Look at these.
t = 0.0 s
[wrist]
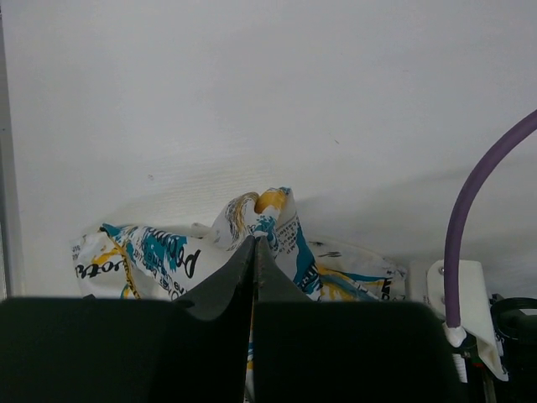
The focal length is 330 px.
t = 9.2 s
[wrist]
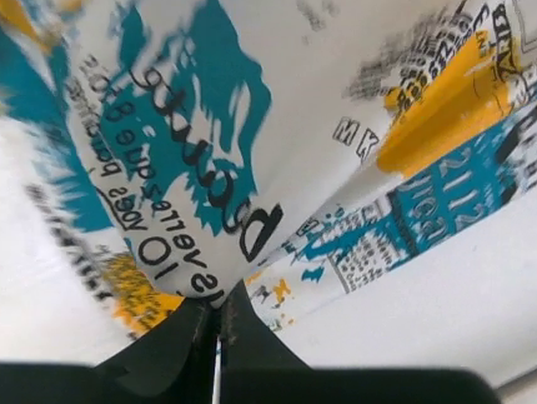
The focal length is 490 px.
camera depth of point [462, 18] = 0.226 m
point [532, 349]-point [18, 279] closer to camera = Point [18, 279]
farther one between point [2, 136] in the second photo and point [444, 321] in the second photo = Point [444, 321] in the second photo
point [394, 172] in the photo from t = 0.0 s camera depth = 0.366 m
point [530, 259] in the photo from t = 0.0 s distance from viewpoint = 0.352 m
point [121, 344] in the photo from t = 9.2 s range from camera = 0.273 m
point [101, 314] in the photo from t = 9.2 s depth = 0.259 m
